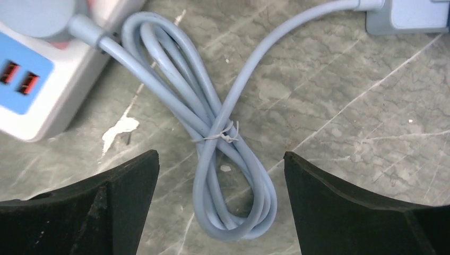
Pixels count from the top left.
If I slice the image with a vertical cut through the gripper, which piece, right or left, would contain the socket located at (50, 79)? Left.
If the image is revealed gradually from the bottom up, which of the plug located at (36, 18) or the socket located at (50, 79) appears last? The plug.
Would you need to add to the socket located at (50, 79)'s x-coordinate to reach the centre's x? Yes.
